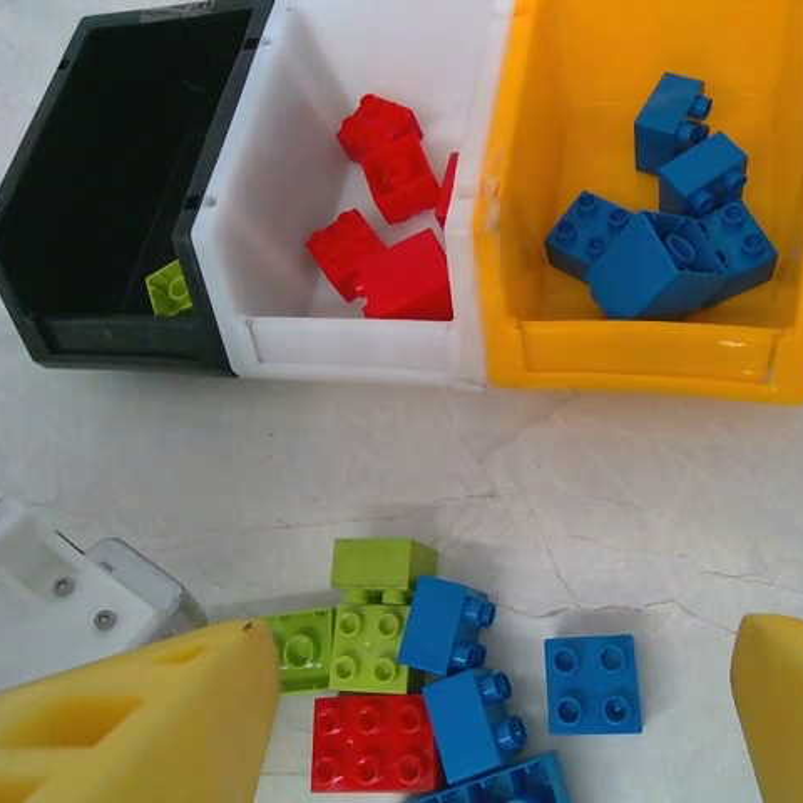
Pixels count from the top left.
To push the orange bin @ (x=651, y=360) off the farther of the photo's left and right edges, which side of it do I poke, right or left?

right

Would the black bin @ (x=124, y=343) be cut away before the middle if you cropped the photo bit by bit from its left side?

yes

